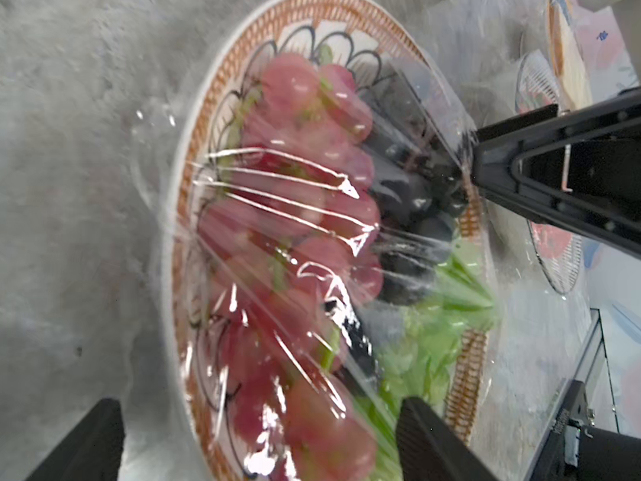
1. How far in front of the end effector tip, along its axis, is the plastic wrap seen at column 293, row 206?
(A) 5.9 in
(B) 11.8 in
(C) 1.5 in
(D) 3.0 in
(C) 1.5 in
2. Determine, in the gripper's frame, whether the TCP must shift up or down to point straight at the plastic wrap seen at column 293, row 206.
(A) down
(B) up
(B) up
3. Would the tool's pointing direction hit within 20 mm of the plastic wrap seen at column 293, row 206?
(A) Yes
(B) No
(B) No
